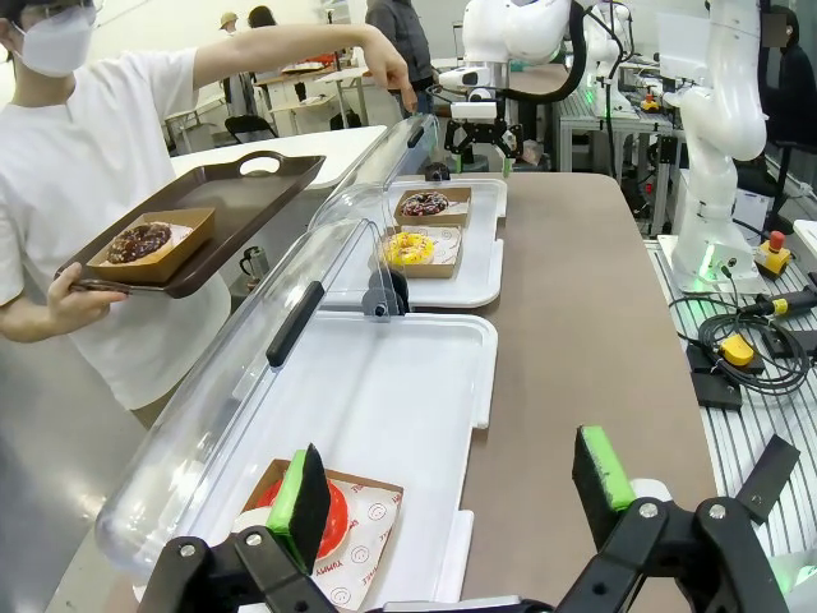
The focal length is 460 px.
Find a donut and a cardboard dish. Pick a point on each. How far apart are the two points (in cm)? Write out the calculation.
Donut: pixel (429, 203), depth: about 86.7 cm
Cardboard dish: pixel (455, 216), depth: about 83.6 cm
Gap in the image plane: about 5.5 cm
Depth gap = 86.7 - 83.6 = 3.1 cm
Distance = sqrt(gap in the image plane^2 + depth gap^2) = sqrt(5.5^2 + 3.1^2) = 6.3 cm
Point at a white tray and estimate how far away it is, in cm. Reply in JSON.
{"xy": [389, 399], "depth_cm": 53.1}
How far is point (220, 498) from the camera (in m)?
0.439
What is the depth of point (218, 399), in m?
0.333
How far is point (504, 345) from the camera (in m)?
0.590
